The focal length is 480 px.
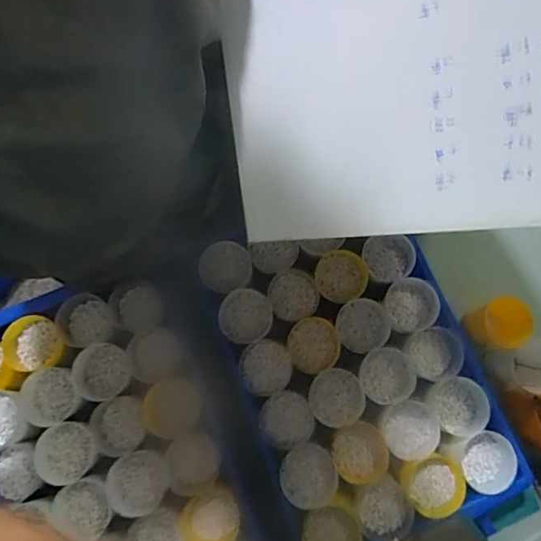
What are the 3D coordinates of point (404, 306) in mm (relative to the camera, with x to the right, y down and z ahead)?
(166, 42, 597)

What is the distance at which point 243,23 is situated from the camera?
31.1 cm

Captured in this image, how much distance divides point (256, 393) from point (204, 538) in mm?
165

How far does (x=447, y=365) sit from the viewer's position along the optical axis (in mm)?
586

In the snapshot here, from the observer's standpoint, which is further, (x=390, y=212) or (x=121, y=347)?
(x=121, y=347)

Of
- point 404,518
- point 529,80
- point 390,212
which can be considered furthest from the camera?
point 404,518

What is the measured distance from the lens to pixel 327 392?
59.1 cm

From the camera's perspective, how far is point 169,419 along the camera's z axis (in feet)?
1.863

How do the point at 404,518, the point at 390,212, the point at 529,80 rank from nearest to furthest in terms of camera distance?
1. the point at 529,80
2. the point at 390,212
3. the point at 404,518

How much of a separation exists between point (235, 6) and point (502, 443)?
1.759ft

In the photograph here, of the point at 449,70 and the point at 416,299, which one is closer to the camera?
the point at 449,70

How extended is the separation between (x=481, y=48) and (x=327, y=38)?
0.313ft

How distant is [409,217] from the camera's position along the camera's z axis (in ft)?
1.003

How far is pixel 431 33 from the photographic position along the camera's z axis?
268 mm

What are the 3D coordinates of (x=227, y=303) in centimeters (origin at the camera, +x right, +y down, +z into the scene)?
(-5.2, 3.8, 59.4)

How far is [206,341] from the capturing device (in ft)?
1.934

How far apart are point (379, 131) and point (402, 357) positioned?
14.12 inches

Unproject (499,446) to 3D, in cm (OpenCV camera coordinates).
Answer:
(26.4, 20.0, 56.9)

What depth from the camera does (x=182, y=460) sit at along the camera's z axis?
58.1cm

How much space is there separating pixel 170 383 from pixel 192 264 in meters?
0.142

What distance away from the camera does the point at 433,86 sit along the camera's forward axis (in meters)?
0.277

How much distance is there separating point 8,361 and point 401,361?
462 mm

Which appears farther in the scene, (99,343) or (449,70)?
(99,343)
